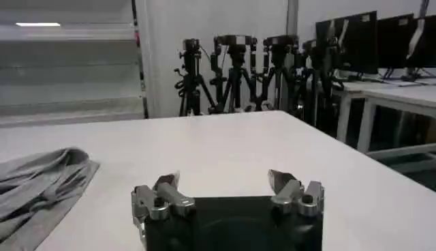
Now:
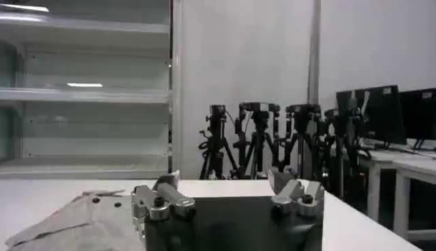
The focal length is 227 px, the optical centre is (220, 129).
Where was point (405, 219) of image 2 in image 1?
[367, 141]
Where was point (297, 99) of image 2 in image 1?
[275, 31]
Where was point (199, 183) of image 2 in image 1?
[179, 122]
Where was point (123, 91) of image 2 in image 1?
[83, 27]
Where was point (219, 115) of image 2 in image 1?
[192, 51]
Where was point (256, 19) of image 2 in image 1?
out of view
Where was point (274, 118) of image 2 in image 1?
[251, 52]
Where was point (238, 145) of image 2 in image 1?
[215, 82]
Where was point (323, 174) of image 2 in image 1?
[298, 106]
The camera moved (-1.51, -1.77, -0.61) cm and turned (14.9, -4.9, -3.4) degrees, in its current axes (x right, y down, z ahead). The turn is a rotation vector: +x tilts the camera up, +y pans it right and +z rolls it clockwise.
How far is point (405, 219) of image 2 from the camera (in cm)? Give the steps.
Match in image 1: (367, 141)
Lens distortion: small
Without the rotation = (367, 141) rotated by (-14.9, 4.9, 3.4) degrees = (403, 216)
Parallax in y = 216 - 219 = -3 px, too small to triangulate
Estimated depth ~ 109.0 cm
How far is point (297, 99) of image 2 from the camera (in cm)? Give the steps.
Match in image 1: (275, 31)
Lens distortion: small
Without the rotation = (275, 31) rotated by (-14.9, 4.9, 3.4) degrees = (295, 97)
Parallax in x = 295 - 297 = -2 px, too small to triangulate
Estimated depth ~ 183.0 cm
